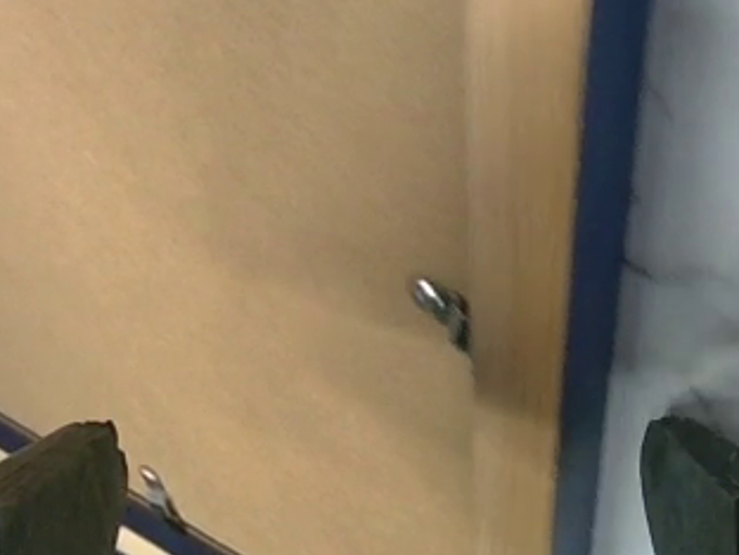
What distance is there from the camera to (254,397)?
21.0cm

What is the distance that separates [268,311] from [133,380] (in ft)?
0.225

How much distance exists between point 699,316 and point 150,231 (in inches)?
4.70

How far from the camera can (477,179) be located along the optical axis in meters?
0.125

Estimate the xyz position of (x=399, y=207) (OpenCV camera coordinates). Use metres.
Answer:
(0.005, -0.011, 0.152)

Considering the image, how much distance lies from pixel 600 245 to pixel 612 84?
0.077 feet

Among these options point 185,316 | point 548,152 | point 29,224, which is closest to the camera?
point 548,152

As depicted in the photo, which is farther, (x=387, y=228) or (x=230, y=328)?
(x=230, y=328)

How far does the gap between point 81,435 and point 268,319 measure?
6.1 cm

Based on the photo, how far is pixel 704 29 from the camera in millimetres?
113

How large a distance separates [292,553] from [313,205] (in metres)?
0.111

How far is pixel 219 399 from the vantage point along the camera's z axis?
0.219 m

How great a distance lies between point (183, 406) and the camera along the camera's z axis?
232mm

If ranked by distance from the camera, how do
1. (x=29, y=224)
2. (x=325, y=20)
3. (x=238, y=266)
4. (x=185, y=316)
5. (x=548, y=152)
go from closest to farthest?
(x=548, y=152)
(x=325, y=20)
(x=238, y=266)
(x=185, y=316)
(x=29, y=224)

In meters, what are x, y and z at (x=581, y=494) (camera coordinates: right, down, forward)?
(0.037, 0.038, 0.158)

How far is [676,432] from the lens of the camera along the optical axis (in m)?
0.133

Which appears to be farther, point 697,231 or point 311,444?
point 311,444

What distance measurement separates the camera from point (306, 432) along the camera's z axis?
205mm

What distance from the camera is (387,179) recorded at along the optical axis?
0.151 metres

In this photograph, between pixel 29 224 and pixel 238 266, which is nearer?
pixel 238 266

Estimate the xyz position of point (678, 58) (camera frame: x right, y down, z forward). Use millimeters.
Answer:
(39, -28, 116)

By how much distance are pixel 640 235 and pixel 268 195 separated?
70 millimetres

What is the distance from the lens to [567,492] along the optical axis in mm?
150
